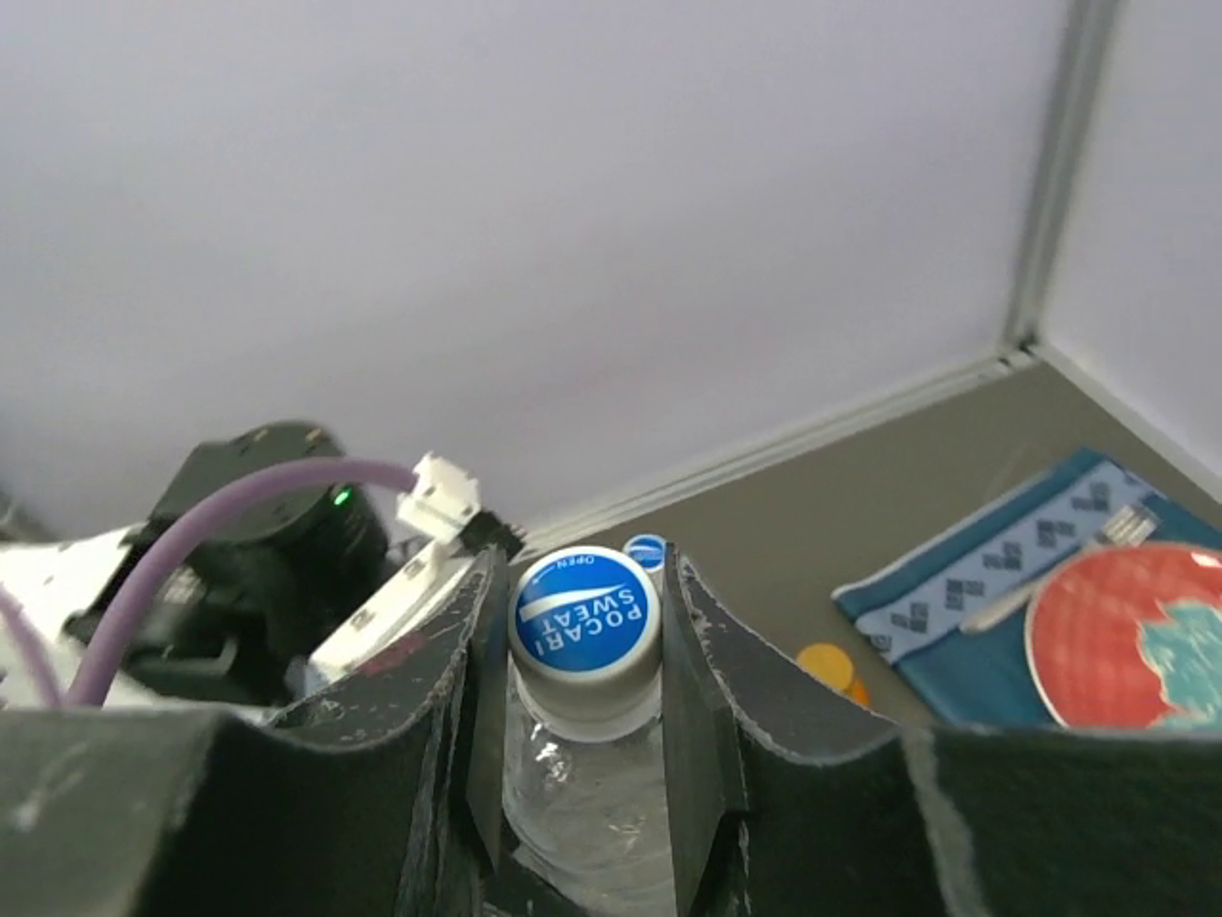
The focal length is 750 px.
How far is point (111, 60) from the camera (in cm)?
46.3
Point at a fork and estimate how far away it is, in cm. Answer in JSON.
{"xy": [1135, 524], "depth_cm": 64.6}
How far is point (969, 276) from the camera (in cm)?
79.0
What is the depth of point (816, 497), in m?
0.747
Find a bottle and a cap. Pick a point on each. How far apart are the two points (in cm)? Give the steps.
Bottle: pixel (583, 715), depth ≈ 12.9 cm
Cap: pixel (587, 616), depth ≈ 12.6 cm
Gap across the image ≈ 1.8 cm
Depth gap = 12.9 - 12.6 = 0.3 cm
Distance = √(gap across the image² + depth gap²) = √(1.8² + 0.3²) = 1.8 cm
